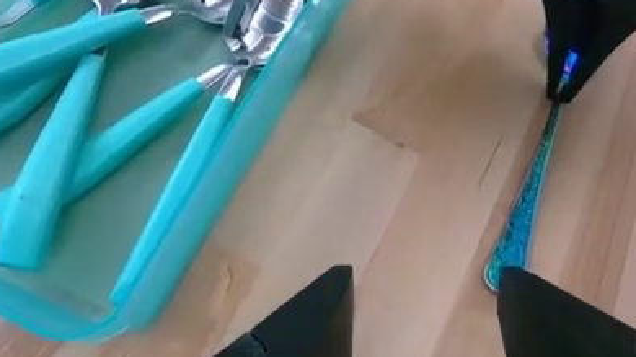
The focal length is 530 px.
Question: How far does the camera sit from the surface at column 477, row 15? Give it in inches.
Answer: 12.4 inches

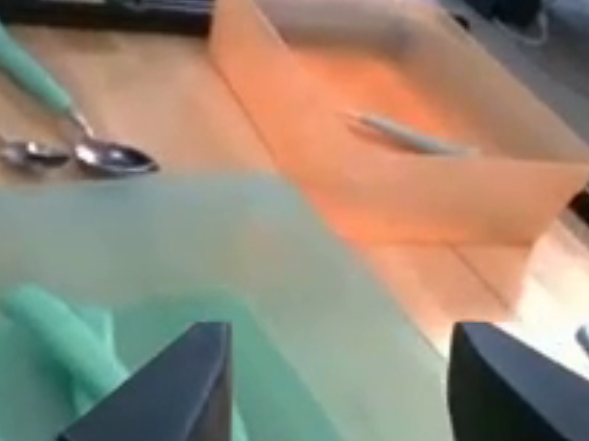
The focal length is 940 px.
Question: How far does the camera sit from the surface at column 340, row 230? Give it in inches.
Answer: 21.7 inches

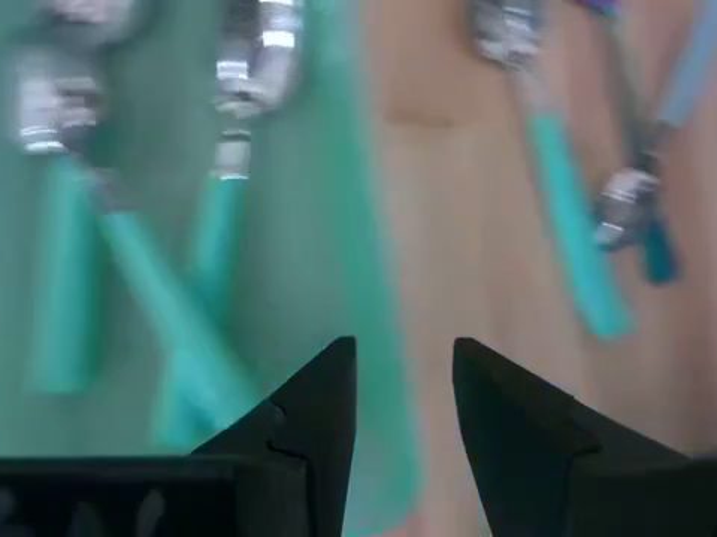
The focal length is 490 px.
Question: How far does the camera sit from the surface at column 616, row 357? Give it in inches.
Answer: 9.4 inches

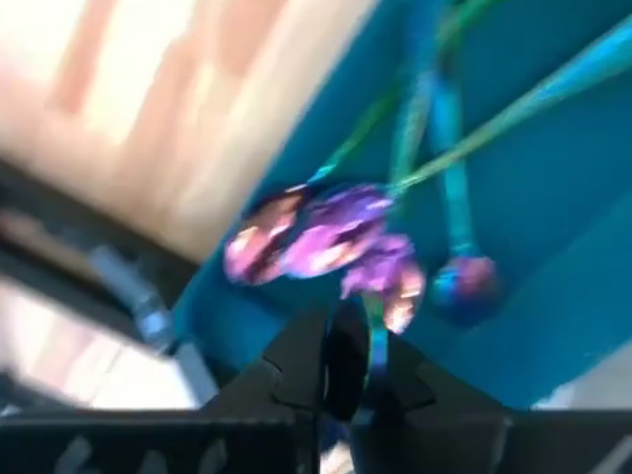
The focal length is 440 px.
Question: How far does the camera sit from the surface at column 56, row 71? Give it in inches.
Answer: 8.8 inches

